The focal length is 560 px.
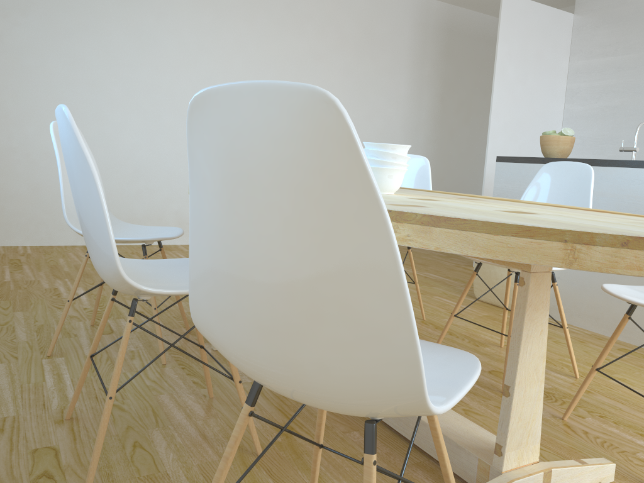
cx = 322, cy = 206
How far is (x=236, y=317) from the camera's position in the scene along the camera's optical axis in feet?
2.71

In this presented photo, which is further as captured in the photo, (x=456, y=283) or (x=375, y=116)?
(x=375, y=116)

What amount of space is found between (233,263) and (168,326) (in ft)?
6.43

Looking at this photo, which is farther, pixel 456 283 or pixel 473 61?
pixel 473 61

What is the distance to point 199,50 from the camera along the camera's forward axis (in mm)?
4868

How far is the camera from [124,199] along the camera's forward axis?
15.4 feet

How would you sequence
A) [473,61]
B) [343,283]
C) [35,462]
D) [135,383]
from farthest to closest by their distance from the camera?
1. [473,61]
2. [135,383]
3. [35,462]
4. [343,283]

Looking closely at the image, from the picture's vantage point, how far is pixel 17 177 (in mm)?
4268

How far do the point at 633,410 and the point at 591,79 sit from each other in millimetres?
3844

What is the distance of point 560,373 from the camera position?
2.36m

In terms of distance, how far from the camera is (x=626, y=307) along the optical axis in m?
2.91

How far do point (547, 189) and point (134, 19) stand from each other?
359 centimetres

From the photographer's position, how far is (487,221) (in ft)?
3.22

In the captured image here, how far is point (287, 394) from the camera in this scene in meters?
0.83

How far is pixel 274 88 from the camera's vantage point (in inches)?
26.6

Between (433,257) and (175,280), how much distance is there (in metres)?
4.07

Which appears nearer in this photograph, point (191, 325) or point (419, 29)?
point (191, 325)

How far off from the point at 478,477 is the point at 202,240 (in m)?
1.02

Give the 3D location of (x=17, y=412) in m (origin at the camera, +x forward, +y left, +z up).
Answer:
(1.66, 0.91, -0.61)

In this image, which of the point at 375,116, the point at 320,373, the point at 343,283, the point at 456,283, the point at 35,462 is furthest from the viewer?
the point at 375,116

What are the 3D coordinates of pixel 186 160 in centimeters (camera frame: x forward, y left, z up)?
(491, 120, 41)

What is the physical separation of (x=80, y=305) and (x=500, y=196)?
2.60 metres

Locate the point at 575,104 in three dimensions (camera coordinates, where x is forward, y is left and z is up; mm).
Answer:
(5216, -2378, 959)
